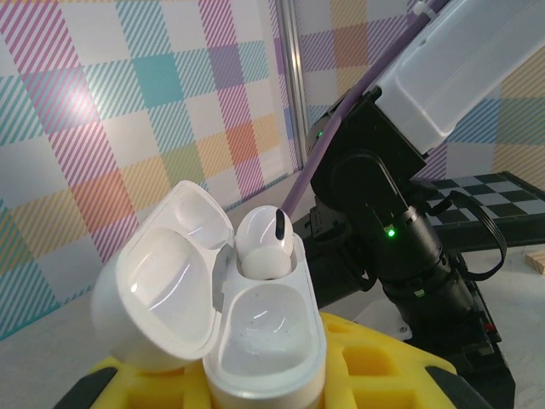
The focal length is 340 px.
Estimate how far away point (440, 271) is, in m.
0.244
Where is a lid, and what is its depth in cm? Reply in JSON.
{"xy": [169, 267], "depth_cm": 6.3}
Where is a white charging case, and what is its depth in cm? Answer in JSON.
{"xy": [174, 304], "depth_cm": 5.8}
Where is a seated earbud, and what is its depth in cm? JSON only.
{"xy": [264, 239], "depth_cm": 8.1}
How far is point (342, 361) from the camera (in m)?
0.064
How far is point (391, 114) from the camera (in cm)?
19.6
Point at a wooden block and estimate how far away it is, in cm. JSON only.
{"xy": [534, 260], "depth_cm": 42.6}
